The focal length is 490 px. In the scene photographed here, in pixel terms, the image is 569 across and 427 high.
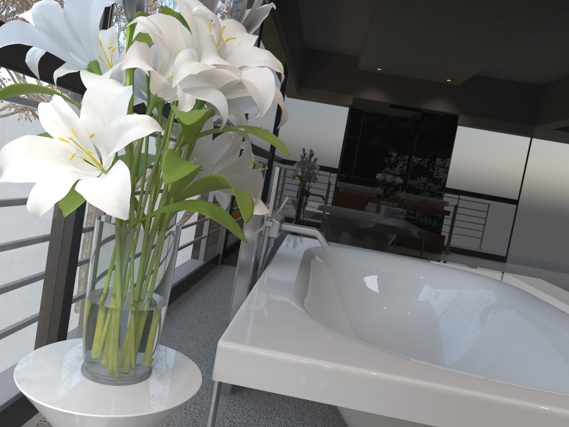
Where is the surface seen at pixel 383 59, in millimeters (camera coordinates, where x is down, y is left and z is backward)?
(-1203, -798, -3985)

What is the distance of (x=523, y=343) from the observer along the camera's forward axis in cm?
206

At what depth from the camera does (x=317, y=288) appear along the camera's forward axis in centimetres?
216

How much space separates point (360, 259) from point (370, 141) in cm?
157

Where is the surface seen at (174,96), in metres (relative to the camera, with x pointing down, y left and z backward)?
(-0.17, 0.16, -0.73)

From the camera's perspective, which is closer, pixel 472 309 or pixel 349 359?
pixel 349 359

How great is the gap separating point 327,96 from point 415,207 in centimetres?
116

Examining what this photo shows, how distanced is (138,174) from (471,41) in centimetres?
372

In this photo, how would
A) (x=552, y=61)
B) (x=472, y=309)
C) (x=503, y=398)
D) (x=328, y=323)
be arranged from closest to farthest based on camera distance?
(x=503, y=398), (x=328, y=323), (x=472, y=309), (x=552, y=61)

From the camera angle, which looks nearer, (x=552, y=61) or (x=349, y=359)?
(x=349, y=359)

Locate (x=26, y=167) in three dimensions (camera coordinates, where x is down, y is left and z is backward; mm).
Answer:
(-54, 338, -647)

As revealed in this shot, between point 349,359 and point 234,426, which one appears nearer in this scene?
point 349,359

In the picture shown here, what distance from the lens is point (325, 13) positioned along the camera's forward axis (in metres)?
4.00

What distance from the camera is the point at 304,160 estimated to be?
408cm

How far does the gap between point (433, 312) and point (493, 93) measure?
7.02ft

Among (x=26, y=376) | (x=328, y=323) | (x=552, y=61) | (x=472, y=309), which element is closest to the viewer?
(x=26, y=376)

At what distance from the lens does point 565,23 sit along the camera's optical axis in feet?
12.7

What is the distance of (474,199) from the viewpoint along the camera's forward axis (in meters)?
3.99

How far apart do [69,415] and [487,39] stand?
4.07 m

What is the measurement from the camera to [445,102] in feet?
13.0

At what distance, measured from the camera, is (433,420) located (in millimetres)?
982

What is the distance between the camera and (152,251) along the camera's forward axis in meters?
0.79

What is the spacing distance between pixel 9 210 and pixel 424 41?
3.26 meters
